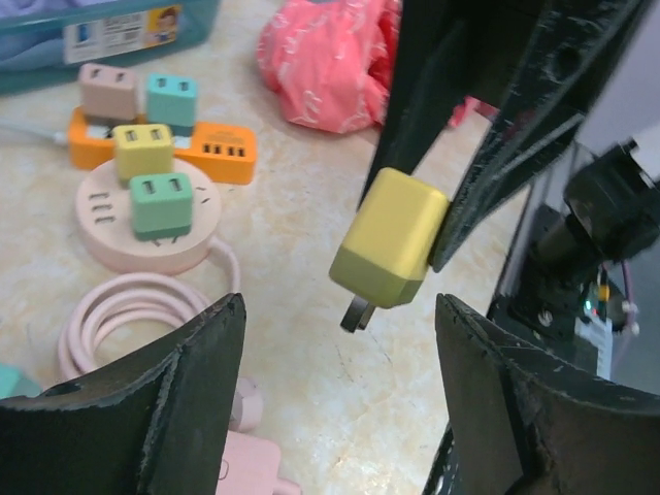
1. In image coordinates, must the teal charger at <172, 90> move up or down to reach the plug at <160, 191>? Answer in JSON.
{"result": "down"}
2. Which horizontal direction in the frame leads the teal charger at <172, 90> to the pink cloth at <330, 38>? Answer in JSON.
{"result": "right"}
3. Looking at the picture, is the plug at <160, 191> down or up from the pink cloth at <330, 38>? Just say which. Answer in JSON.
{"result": "down"}
